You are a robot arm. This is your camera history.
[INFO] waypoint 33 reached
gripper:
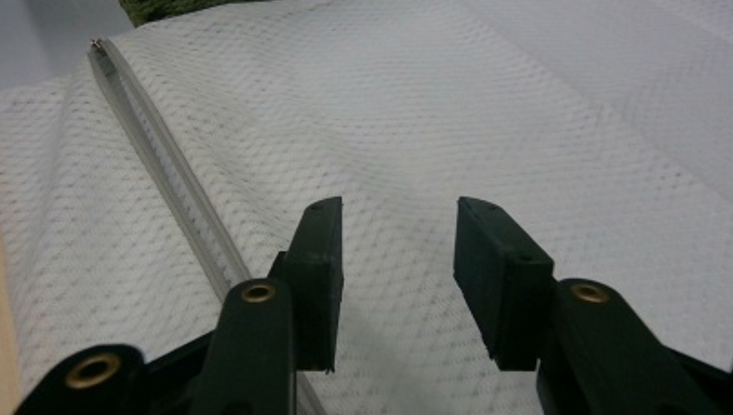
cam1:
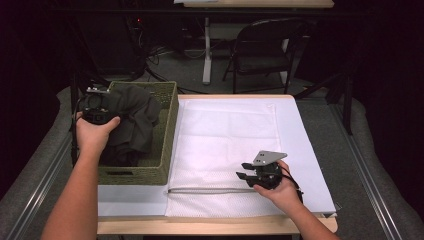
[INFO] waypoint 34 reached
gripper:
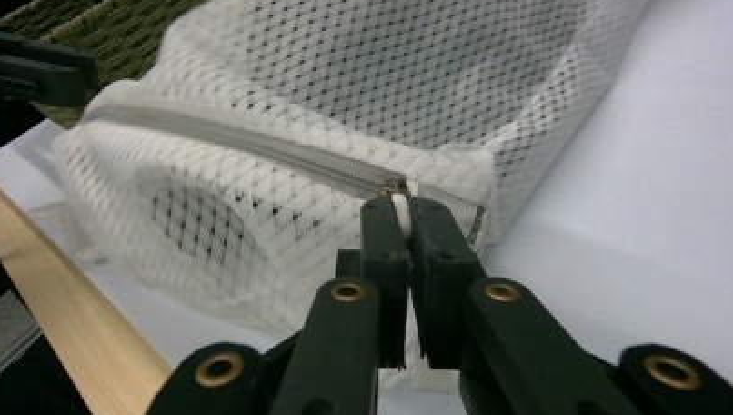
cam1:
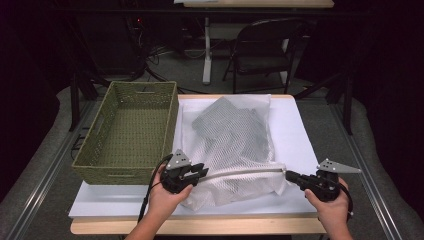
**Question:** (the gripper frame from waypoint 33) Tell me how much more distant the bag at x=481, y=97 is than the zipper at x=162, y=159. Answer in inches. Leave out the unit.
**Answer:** 1.6

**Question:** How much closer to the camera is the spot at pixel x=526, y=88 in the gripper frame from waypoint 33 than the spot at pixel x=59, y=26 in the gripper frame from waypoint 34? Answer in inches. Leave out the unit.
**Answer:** 10.8

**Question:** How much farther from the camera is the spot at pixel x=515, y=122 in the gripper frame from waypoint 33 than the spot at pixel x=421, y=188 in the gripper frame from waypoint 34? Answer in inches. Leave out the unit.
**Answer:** 3.8

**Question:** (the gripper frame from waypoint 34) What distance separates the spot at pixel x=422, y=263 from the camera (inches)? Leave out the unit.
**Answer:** 3.2

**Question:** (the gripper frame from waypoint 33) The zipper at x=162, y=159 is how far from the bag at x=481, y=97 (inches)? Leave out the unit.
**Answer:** 7.1

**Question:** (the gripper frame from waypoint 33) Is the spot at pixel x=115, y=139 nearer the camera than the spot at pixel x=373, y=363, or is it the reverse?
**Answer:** spot at pixel x=373, y=363

